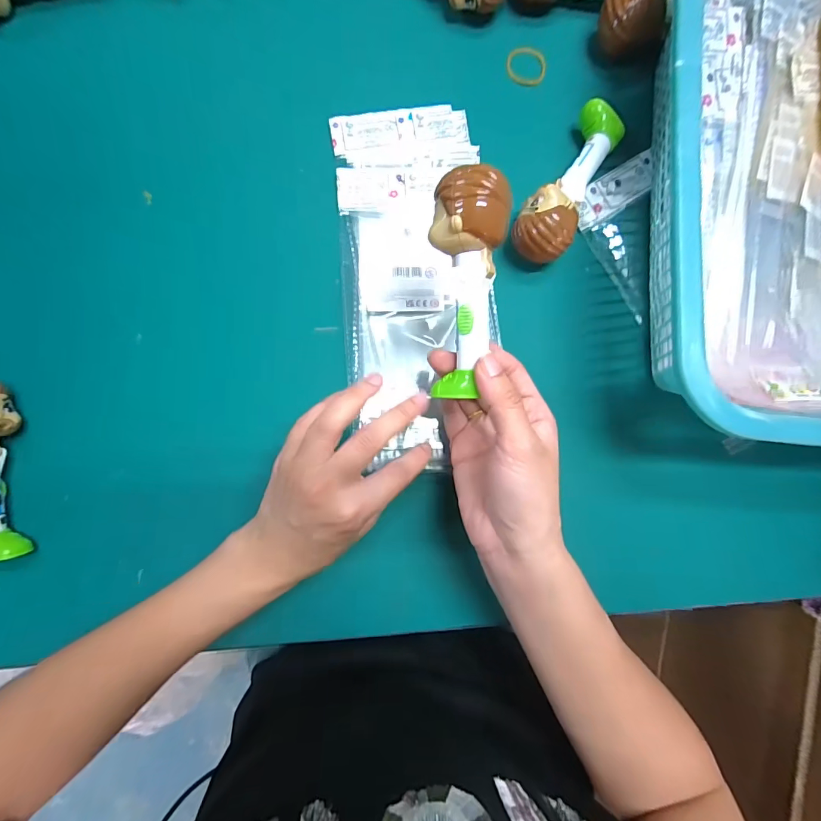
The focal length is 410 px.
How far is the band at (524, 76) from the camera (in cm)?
33.0
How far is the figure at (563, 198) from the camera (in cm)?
30.6
